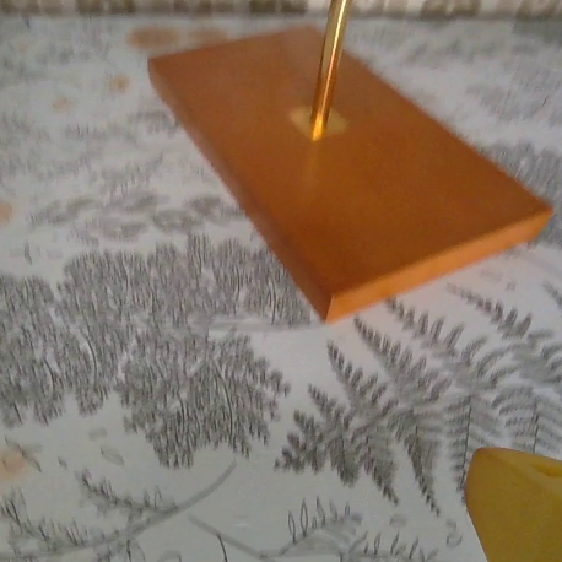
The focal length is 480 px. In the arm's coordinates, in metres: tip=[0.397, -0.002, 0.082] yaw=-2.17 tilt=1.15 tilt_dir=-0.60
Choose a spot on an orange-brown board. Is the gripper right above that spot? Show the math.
Orange-brown board: pixel (374, 209)
Where the gripper would land: (229, 555)
Offset right in the picture ≈ 0.068 m
Offset up in the picture ≈ 0.135 m
Picture right, in the arm's axes = (cos(yaw), sin(yaw)) = (cos(-2.17), sin(-2.17)) = (-0.564, -0.826)
Picture up, in the arm's axes = (-sin(yaw), cos(yaw)) = (0.826, -0.564)
Move = offset right * picture right + offset up * picture up = 0.068 * (-0.564, -0.826) + 0.135 * (0.826, -0.564) = (0.073, -0.132) m
New position = tip + move = (0.397, -0.002) + (0.073, -0.132) = (0.470, -0.134) m
Length of the move = sqrt(0.073^2 + (-0.132)^2) = 0.151 m
Lined up (within 0.02 m)? 0.151 >= 0.02, so no
